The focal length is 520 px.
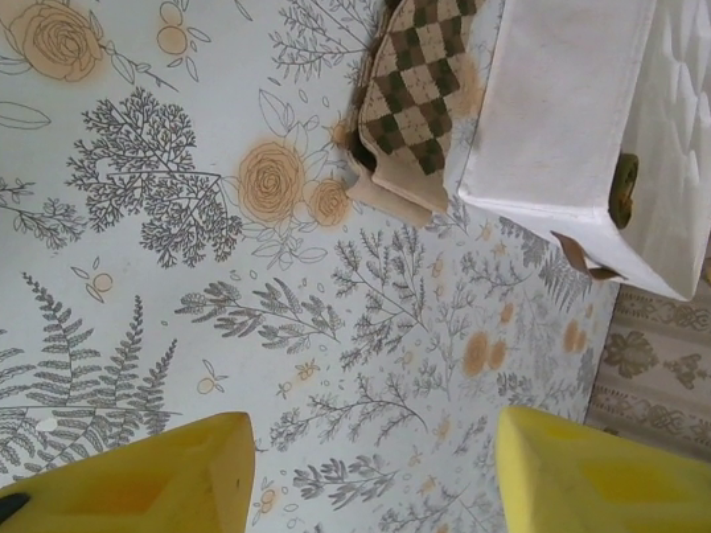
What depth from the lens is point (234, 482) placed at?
85 millimetres

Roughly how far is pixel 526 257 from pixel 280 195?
0.293 m

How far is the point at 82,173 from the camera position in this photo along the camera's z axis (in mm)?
194

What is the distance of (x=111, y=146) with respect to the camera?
0.200 meters

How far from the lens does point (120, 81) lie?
197 mm

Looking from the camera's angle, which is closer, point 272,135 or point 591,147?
point 272,135

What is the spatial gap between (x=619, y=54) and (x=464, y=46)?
0.096 m

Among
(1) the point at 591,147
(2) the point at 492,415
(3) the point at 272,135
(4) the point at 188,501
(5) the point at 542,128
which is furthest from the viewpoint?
(2) the point at 492,415

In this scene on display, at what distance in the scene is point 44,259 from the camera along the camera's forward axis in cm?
19.1

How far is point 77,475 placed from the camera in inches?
2.80

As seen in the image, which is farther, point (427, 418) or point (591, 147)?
point (427, 418)

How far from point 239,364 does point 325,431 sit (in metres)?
0.087

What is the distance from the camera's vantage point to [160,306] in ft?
0.745

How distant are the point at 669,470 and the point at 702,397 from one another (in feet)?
2.387

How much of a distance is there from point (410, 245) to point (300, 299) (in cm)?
9.7

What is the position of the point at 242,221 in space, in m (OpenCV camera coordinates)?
(-0.054, -0.022, 0.249)

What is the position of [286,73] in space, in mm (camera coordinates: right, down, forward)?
(-34, -95, 250)

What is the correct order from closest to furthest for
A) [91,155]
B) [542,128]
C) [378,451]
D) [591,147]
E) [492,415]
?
[91,155] < [591,147] < [542,128] < [378,451] < [492,415]

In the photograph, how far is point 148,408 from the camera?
23.3cm

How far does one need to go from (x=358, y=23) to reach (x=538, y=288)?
1.091 feet

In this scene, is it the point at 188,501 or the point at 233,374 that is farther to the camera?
the point at 233,374

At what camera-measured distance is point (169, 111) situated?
0.699 feet

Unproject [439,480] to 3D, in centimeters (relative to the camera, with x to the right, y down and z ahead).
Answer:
(7.0, 17.9, 43.5)
